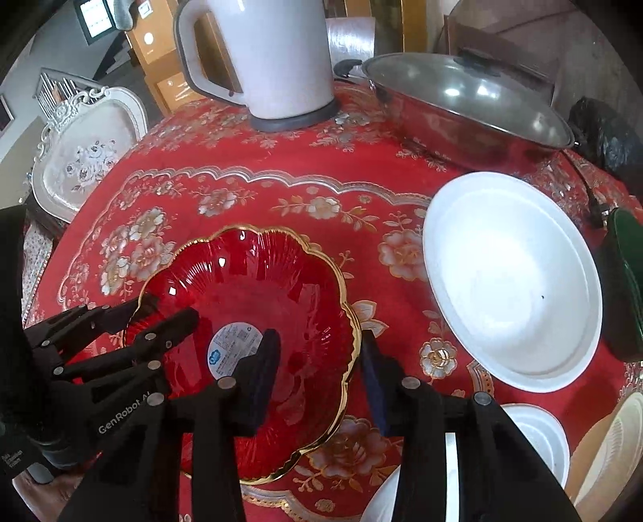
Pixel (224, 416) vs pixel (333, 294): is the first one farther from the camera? No
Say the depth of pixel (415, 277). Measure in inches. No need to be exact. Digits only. 7
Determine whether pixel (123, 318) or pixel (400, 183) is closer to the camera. pixel (123, 318)
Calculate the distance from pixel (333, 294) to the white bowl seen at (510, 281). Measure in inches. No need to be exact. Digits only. 6
